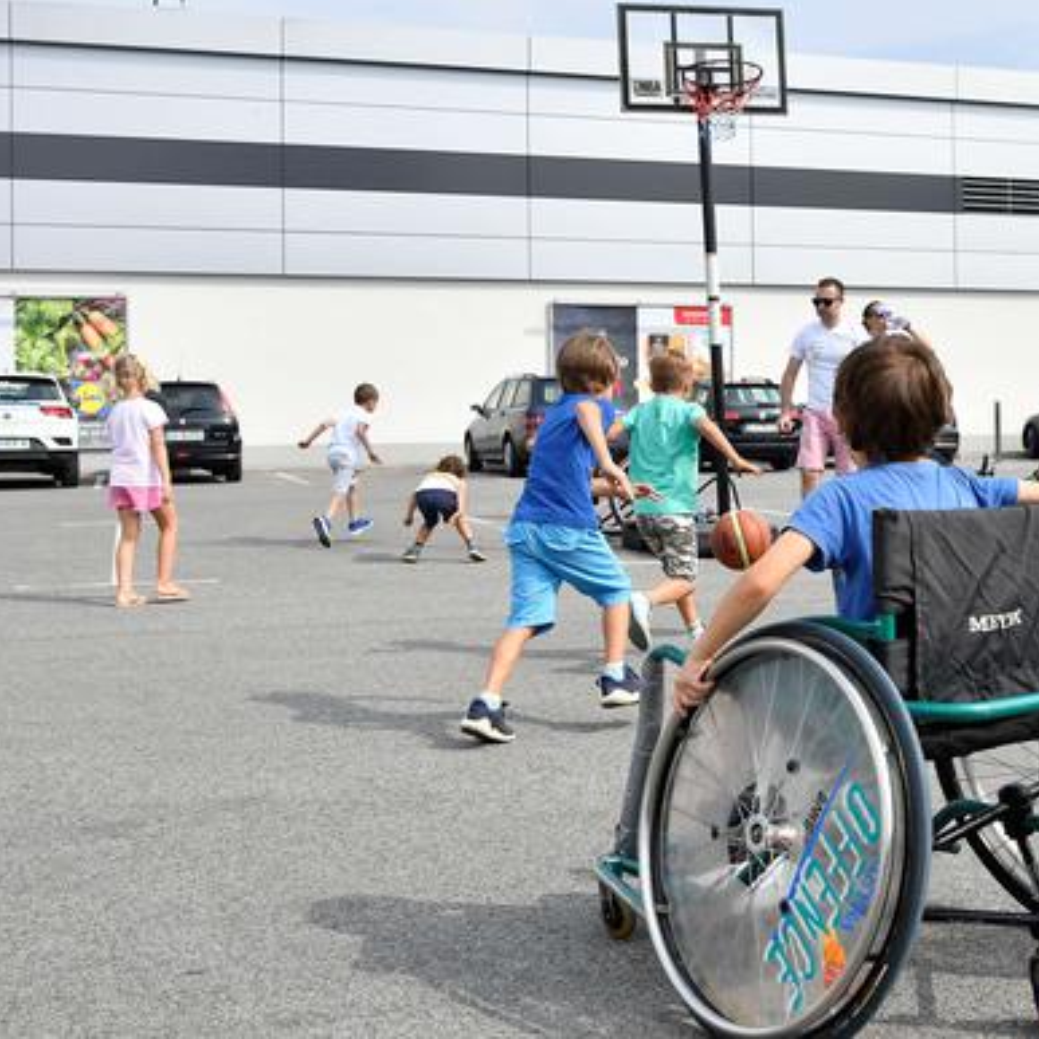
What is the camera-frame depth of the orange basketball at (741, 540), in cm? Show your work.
Opposite edges: (709, 538), (774, 537)
Real span across the line of sight ≈ 13.6 cm
Span in pixels = √((774 - 709)² + (538 - 537)²) = 65 px
Focal length ≈ 1520 px
Distance = focal length · real span / span in pixels = 1520 · 13.6 / 65 = 318.0 cm
